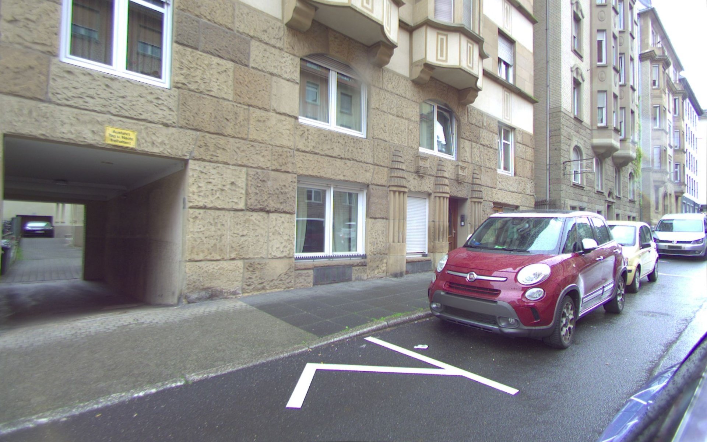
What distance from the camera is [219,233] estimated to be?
6267mm

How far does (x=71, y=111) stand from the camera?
4.96 meters

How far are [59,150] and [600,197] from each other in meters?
23.2

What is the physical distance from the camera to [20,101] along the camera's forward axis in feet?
15.1

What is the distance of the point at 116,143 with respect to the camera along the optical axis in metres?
5.27

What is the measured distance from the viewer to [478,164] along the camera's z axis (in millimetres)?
11857

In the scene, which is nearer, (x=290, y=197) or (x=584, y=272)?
(x=584, y=272)

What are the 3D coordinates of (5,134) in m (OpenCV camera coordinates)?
(-4.34, -1.00, 4.62)

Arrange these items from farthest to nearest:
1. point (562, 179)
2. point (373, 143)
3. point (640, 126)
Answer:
point (640, 126) > point (562, 179) > point (373, 143)

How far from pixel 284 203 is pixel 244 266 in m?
1.38

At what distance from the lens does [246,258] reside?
6620 millimetres

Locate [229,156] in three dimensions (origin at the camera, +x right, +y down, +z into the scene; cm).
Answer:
(-209, -101, 640)

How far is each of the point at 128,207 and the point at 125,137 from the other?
206 inches

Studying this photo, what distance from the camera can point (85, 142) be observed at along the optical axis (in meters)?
5.06

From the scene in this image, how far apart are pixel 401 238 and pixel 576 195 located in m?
13.0

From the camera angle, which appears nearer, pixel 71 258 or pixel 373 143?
pixel 373 143

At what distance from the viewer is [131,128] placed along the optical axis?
542 cm

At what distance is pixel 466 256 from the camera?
4.88 meters

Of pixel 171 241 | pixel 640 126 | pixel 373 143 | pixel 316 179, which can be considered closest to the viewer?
pixel 171 241

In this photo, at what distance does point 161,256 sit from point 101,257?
782 cm

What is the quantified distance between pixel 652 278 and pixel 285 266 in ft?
30.9

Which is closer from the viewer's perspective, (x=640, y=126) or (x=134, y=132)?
(x=134, y=132)

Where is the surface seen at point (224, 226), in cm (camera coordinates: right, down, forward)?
(-216, 16, 632)
